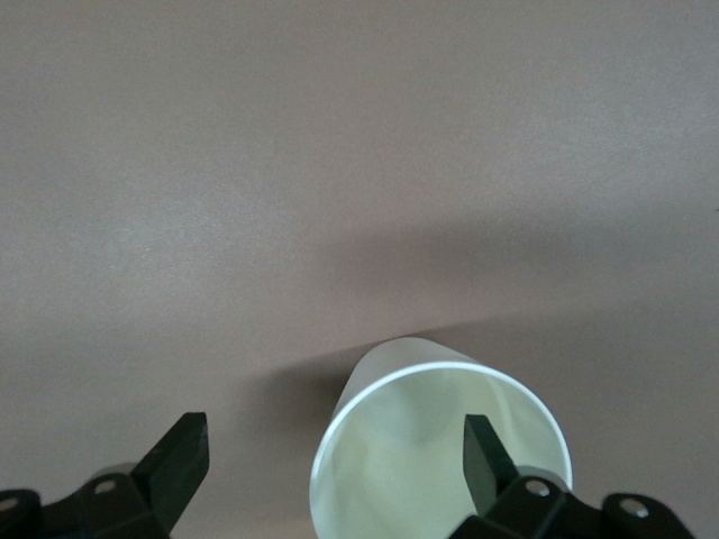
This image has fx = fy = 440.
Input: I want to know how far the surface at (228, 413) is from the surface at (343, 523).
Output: 9.0 centimetres
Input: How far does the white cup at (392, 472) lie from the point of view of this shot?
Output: 18.9 centimetres
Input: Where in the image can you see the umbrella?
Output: not in frame
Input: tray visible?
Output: no
